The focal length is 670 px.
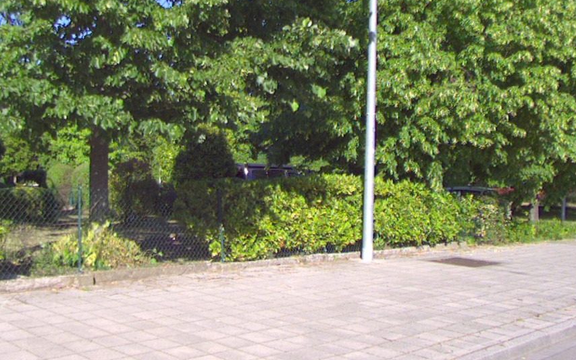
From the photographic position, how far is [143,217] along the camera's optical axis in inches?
701

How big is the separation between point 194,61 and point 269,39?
155cm

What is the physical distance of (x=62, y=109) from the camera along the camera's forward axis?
6.70 metres

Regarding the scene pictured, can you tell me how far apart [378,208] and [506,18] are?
4173mm

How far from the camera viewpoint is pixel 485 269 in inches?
459

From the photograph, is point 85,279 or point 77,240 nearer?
point 85,279

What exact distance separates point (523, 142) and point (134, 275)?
11.2 meters

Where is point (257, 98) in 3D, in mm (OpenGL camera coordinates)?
(-354, 874, -7634)

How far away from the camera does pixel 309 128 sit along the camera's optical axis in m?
15.6

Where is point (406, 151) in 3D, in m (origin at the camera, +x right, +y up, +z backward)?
(2.24, 0.53, -13.85)

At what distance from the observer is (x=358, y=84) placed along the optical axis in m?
13.1

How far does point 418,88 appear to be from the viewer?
13327mm

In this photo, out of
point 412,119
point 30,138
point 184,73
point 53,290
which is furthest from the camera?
point 412,119

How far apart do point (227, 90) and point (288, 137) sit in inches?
261

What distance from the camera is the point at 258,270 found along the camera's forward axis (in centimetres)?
964

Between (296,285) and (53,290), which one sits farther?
(296,285)

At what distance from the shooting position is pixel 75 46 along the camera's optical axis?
783 centimetres

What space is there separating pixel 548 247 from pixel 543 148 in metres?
2.15

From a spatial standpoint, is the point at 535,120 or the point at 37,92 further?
the point at 535,120

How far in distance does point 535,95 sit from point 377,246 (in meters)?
3.81

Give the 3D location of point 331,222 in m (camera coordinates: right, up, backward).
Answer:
(0.71, -0.70, -11.96)

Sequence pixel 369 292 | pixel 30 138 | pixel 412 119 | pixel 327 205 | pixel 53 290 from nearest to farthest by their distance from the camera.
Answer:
pixel 53 290, pixel 30 138, pixel 369 292, pixel 327 205, pixel 412 119

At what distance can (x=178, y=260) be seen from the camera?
996 cm
